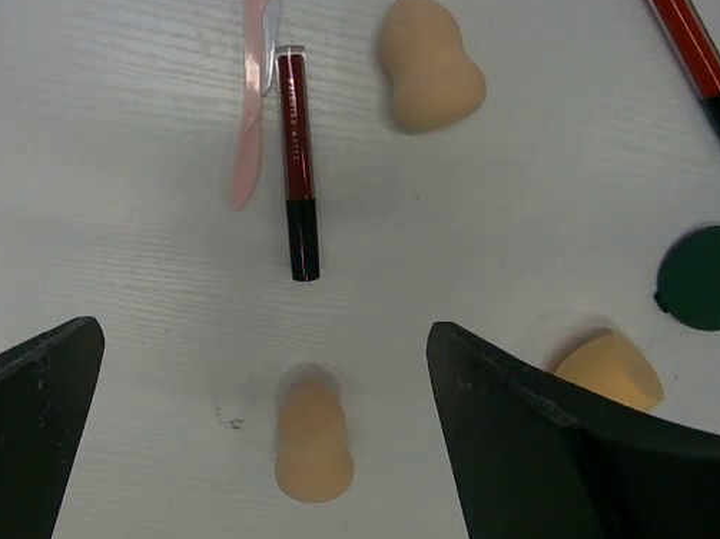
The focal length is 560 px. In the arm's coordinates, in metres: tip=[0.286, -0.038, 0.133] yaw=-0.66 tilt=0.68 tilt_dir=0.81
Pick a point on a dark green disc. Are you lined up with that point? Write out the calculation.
Dark green disc: at (702, 279)
Going straight down, the gripper lands at: (254, 251)
Offset right in the picture: about 0.219 m
Offset up in the picture: about -0.015 m
Picture right, in the arm's axes = (cos(yaw), sin(yaw)) = (cos(-0.66), sin(-0.66)) = (0.790, -0.613)
Picture up, in the arm's axes = (-sin(yaw), cos(yaw)) = (0.613, 0.790)
Move = offset right * picture right + offset up * picture up = 0.219 * (0.790, -0.613) + (-0.015) * (0.613, 0.790) = (0.164, -0.146) m
Goal = tip + move = (0.286, -0.038) + (0.164, -0.146) = (0.450, -0.184) m
Length of the move = sqrt(0.164^2 + (-0.146)^2) = 0.220 m
Lined up (within 0.02 m)? 0.220 >= 0.02, so no
